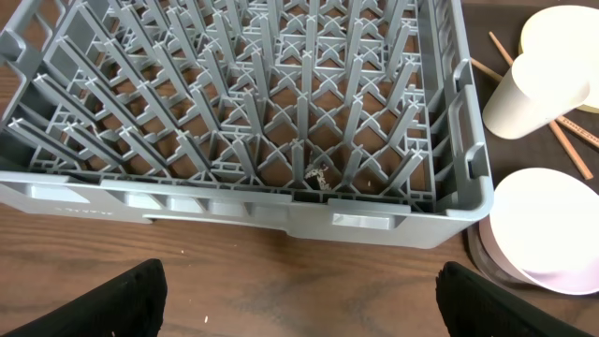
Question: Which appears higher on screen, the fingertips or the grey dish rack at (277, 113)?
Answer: the grey dish rack at (277, 113)

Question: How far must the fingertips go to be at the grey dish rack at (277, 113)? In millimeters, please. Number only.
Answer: 287

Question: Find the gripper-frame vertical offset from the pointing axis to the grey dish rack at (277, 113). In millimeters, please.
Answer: down by 28

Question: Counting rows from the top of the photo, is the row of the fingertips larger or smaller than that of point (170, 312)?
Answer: smaller

